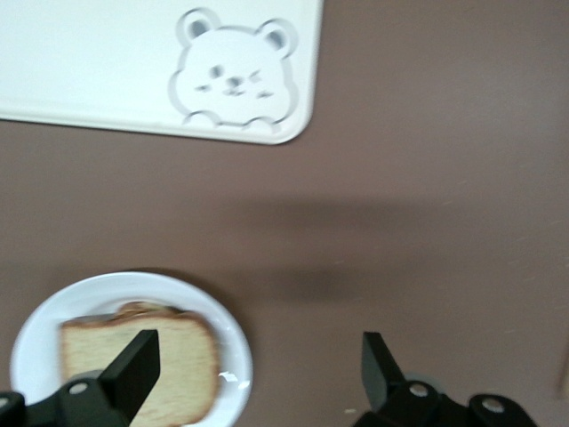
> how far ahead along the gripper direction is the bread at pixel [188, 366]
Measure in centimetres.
15.6 cm
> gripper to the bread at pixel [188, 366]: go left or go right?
left
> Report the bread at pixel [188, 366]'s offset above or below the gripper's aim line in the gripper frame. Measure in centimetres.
10.6 cm down
